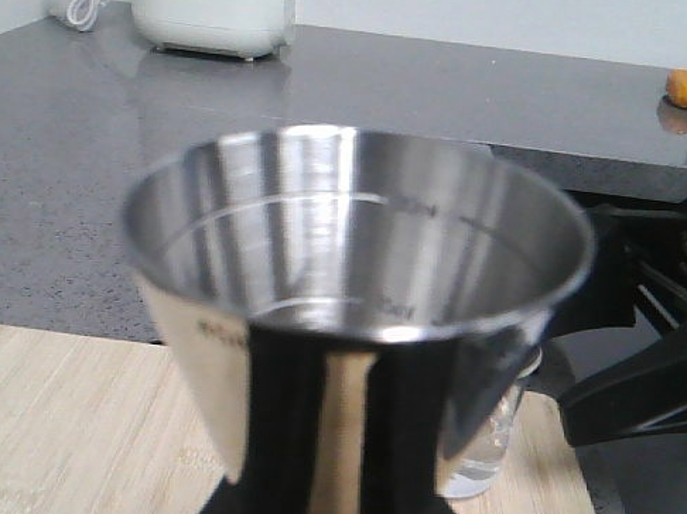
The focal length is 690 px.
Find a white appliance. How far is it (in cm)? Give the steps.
Position in the image: (214, 17)
Edge pixels: (134, 27), (293, 27)
Apparent size = 293 - 134 = 159 px
Physical size: about 21.2 cm
Depth = focal length * physical size / apparent size = 690 * 21.2 / 159 = 92.0 cm
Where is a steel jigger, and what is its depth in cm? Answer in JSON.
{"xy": [355, 276], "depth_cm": 10.1}
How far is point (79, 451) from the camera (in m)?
0.264
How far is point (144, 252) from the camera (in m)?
0.073
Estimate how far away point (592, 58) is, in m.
1.247
